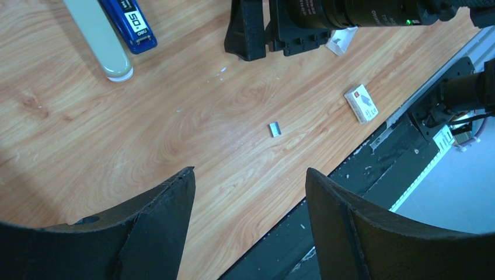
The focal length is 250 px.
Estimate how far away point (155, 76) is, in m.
0.301
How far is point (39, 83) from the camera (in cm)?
26.1
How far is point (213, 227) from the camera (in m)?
0.320
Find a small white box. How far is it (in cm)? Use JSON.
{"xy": [358, 97], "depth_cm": 38.2}
